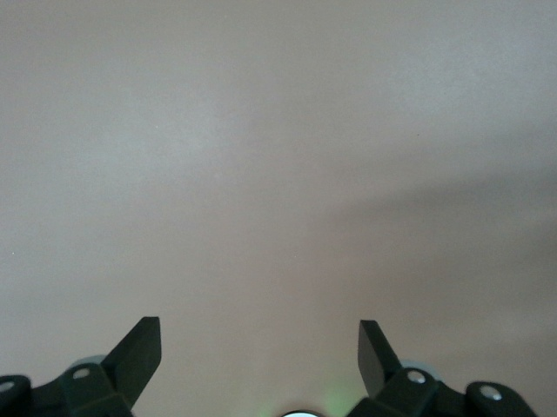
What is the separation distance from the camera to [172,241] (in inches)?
25.25

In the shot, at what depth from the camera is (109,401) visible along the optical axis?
84 millimetres

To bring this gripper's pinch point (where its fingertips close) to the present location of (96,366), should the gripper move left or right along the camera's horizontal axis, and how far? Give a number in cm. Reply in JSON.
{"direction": "left", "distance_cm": 5.0}

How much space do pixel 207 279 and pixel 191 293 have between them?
0.147 ft

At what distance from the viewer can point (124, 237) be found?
0.64 m

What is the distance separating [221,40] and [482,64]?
451 millimetres

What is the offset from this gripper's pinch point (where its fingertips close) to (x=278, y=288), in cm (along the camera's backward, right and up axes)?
(-49.3, 0.4, -8.7)

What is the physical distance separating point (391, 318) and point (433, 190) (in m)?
0.26

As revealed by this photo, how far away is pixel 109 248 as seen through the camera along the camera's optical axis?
0.65 meters

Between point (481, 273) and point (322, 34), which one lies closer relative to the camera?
point (322, 34)

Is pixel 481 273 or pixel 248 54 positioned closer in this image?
pixel 248 54

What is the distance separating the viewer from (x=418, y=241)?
0.64 m

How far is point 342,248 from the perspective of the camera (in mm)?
641

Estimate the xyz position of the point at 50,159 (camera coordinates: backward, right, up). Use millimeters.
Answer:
(-614, -423, 97)

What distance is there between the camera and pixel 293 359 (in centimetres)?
68.5

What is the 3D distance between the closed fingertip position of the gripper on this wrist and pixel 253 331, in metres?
0.54

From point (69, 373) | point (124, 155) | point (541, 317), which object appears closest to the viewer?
point (69, 373)

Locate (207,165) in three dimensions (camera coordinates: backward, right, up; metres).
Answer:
(-0.613, -0.134, 0.085)

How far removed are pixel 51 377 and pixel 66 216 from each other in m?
0.35

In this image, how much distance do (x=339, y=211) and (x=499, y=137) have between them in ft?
1.02

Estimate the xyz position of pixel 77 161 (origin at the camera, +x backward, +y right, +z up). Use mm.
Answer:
(-614, -375, 94)

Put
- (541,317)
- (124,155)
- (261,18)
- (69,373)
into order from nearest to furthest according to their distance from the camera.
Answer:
(69,373) < (261,18) < (124,155) < (541,317)

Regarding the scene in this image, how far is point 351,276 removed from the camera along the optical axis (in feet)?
2.13

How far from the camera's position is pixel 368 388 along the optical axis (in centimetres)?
14.0

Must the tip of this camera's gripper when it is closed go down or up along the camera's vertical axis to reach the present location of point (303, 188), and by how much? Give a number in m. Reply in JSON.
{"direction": "up", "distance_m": 0.105}

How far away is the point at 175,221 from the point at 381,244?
0.39 metres
